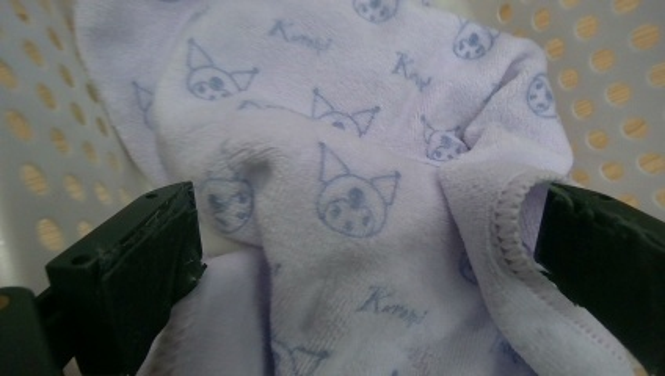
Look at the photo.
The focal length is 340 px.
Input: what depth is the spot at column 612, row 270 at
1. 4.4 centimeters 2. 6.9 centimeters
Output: 2
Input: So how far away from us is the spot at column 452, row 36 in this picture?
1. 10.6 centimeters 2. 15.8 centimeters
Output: 2
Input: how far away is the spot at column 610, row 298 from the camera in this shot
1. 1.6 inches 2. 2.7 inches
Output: 2
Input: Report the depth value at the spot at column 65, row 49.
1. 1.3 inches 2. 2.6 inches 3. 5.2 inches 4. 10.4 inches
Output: 3
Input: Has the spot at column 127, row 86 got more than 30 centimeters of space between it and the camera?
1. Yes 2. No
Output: 2
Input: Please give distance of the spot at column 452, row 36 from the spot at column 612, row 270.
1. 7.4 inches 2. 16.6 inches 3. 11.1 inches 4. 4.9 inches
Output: 4
